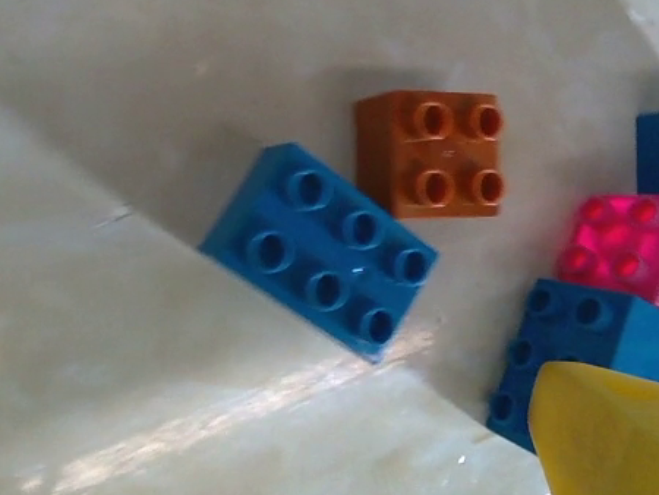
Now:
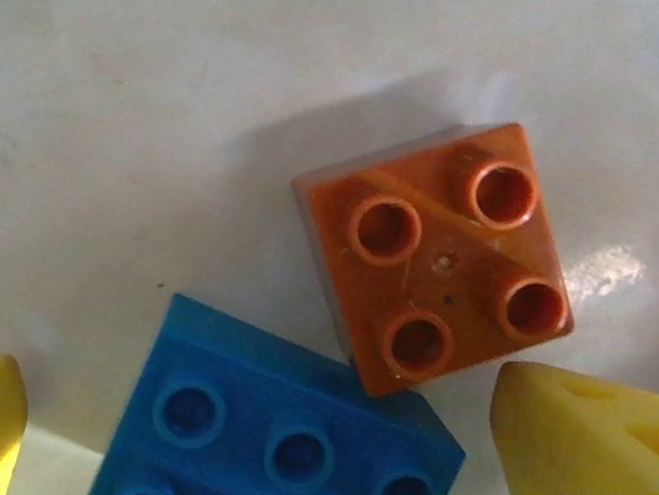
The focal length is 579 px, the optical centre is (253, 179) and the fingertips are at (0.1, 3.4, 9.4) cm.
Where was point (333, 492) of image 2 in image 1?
[369, 260]
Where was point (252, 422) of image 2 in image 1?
[339, 205]
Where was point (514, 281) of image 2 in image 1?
[486, 167]
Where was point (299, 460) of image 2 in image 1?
[360, 234]
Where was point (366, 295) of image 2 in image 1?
[407, 158]
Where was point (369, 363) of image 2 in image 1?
[401, 196]
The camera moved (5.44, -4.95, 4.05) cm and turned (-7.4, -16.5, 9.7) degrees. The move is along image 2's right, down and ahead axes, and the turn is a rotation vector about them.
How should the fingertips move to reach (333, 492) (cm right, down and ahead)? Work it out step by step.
In image 1: (369, 260)
Lens distortion: small
Corrected for the turn = (369, 260) rotated by (7.4, 16.5, -9.7) degrees = (564, 151)
Shift in y = 151 − 492 = -341 px
Pixels from centre = 151 − 179 = -28 px
Depth = (focal length × move down − pixels from centre × move ahead) / shift = (579 × (-4.95) − (-28) × 4.05) / (-341) = (-2866.05 − (-113.4)) / (-341) = -2752.65 / (-341) = 8.1 cm
Right of the camera = (x − centre x) × depth / focal length = (333 − 253) × 8.1 / 579 = 1.1 cm
Down from the camera = (y − centre y) × depth / focal length = (492 − 179) × 8.1 / 579 = 4.4 cm
Offset = (right, down, depth) − fingertips = (1.1, 4.4, 8.1) − (0.1, 3.4, 9.4) = (1.0, 1.0, -1.3) cm
Between the fingers? yes
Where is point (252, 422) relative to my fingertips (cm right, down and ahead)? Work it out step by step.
In image 1: (339, 205)
Lens distortion: small
Corrected for the turn = (339, 205) rotated by (7.4, 16.5, -9.7) degrees = (519, 97)
Shift in y = 97 − 422 = -325 px
Pixels from centre = 97 − 179 = -82 px
Depth = (focal length × move down − pixels from centre × move ahead) / shift = (579 × (-4.95) − (-82) × 4.05) / (-325) = (-2866.05 − (-332.1)) / (-325) = -2533.95 / (-325) = 7.8 cm
Right of the camera = (x − centre x) × depth / focal length = (252 − 253) × 7.8 / 579 = 0.0 cm
Down from the camera = (y − centre y) × depth / focal length = (422 − 179) × 7.8 / 579 = 3.3 cm
Offset = (right, down, depth) − fingertips = (0.0, 3.3, 7.8) − (0.1, 3.4, 9.4) = (-0.1, -0.1, -1.6) cm
Between the fingers? yes
